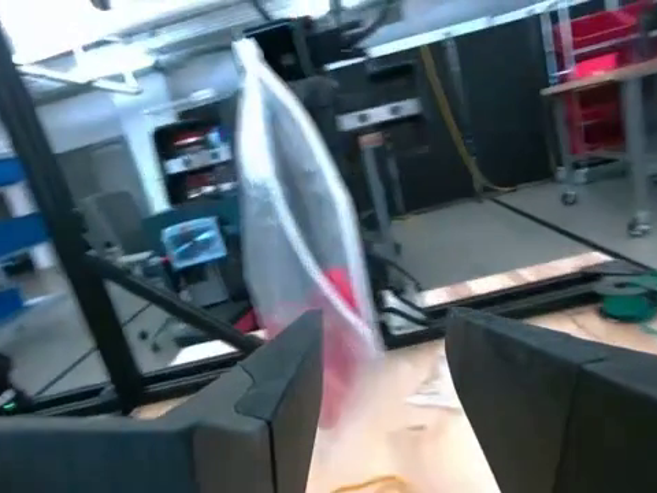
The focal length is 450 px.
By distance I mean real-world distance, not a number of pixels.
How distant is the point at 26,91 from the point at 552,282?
29.95 inches

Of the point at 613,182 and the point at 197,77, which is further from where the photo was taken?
the point at 197,77

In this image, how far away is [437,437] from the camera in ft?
1.387

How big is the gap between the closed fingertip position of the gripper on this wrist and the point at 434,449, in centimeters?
35.5

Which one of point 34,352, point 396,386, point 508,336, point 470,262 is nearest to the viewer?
point 508,336

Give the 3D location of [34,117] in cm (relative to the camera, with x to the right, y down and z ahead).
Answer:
(-37.9, -16.7, 58.0)

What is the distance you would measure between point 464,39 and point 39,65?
4.252m

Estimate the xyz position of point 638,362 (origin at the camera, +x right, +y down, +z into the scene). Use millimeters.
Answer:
(43, 16, 59)

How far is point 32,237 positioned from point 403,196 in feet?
11.438

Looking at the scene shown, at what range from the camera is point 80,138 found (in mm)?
4747

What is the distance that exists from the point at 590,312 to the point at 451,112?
4.272 meters

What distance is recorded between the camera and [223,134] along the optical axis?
0.292m

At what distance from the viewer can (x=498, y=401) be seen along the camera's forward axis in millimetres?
73

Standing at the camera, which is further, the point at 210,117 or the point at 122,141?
the point at 122,141

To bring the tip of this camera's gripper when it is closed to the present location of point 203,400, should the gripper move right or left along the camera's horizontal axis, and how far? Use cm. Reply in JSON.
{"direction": "left", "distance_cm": 3.2}

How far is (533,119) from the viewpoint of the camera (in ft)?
14.490

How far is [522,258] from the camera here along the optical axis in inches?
113.88

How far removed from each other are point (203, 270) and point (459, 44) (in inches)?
133.87

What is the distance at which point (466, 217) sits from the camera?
4.307 meters

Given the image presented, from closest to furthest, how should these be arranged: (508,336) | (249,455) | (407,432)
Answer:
(249,455) < (508,336) < (407,432)

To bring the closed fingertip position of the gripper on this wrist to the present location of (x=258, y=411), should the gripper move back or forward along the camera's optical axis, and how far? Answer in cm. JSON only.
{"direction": "back", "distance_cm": 4.7}

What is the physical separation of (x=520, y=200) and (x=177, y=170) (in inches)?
180.22

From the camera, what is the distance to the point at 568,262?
73.4 centimetres

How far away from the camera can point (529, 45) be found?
14.012 ft

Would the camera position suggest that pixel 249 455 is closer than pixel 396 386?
Yes

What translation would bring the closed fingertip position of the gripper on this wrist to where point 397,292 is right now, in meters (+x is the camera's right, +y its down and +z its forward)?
(0.099, 0.055, 0.606)

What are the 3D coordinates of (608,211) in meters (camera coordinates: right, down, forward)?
(2.164, -0.270, 3.331)
